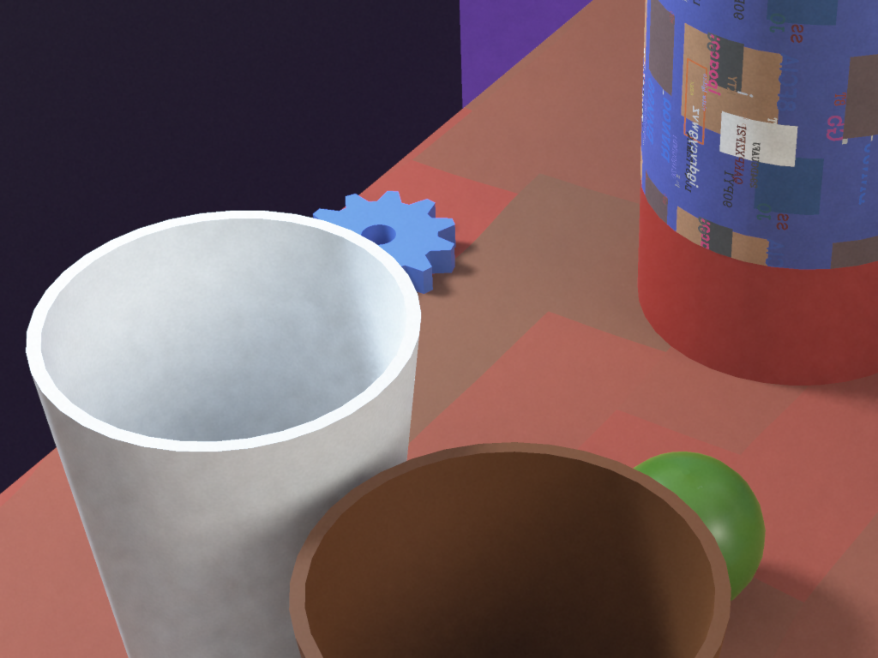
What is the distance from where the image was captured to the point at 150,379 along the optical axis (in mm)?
512

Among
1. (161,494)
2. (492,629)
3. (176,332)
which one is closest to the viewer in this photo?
(161,494)

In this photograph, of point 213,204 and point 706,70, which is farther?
point 213,204

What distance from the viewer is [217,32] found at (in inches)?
43.97

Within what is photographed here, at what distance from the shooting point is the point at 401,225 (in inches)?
26.36

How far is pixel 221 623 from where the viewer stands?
1.555ft

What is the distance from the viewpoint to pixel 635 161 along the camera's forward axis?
27.89 inches

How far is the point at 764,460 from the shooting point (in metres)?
0.593

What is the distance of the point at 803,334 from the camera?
0.606 metres

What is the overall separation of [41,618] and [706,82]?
0.216 m

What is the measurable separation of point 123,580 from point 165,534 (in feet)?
0.092

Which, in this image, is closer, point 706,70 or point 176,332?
point 176,332

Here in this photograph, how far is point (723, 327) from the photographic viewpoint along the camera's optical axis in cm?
61.3

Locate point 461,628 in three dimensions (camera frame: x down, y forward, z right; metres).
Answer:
(0.064, 0.476, 0.005)

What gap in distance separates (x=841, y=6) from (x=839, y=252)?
0.245ft

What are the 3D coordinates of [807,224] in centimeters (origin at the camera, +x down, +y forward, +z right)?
(-2.8, 58.4, 9.7)

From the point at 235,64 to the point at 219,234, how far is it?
65.1 cm
